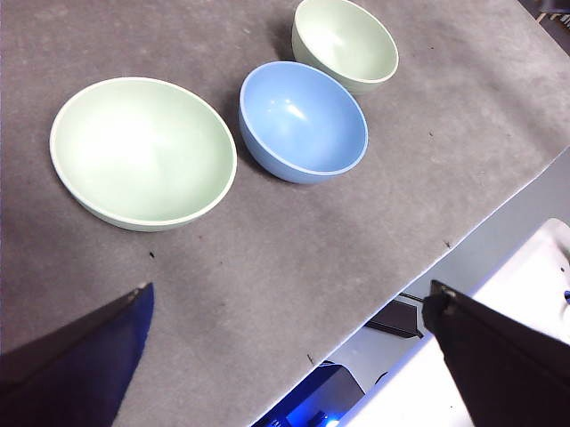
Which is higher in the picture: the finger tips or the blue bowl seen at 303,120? the blue bowl seen at 303,120
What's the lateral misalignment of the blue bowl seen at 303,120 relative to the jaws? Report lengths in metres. 0.013 metres right
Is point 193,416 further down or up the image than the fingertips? down
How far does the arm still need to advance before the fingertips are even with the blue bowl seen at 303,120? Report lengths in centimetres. 34.8 centimetres
